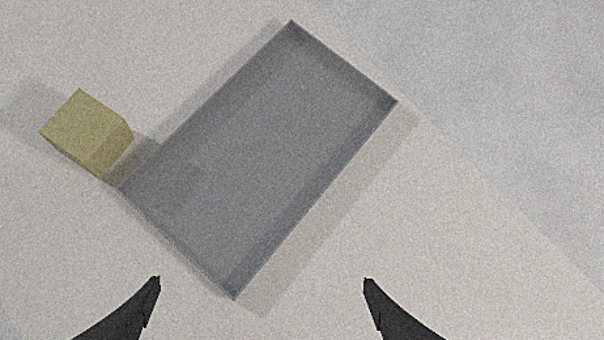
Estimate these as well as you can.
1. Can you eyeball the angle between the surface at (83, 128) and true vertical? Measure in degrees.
90
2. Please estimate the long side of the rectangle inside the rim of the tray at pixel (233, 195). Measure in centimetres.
17.8
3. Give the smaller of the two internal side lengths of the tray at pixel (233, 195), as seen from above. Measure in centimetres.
10.1
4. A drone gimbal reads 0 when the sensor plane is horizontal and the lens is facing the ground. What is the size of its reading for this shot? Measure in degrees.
19
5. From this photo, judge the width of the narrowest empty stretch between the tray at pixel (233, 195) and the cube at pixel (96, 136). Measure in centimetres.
1.6
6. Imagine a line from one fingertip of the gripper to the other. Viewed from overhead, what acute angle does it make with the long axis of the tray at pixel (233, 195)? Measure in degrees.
50
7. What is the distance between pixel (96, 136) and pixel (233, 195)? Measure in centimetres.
9.6
